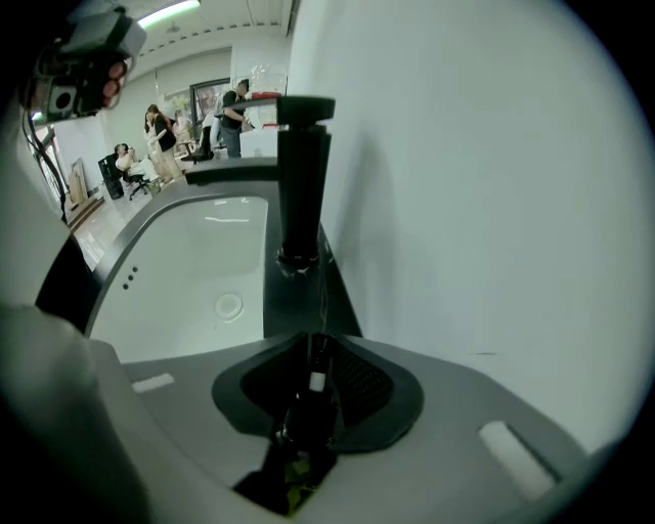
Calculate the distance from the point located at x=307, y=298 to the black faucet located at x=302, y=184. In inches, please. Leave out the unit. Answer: 5.1
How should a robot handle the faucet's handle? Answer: Move it gently, without forcing it.
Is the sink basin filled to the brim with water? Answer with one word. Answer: No
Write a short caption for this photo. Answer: White sink with a black faucet
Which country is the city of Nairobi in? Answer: Kenya
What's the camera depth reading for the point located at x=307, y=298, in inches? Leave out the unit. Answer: 7.3
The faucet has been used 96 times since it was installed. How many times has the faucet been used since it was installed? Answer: The faucet has been used 96 times since it was installed.
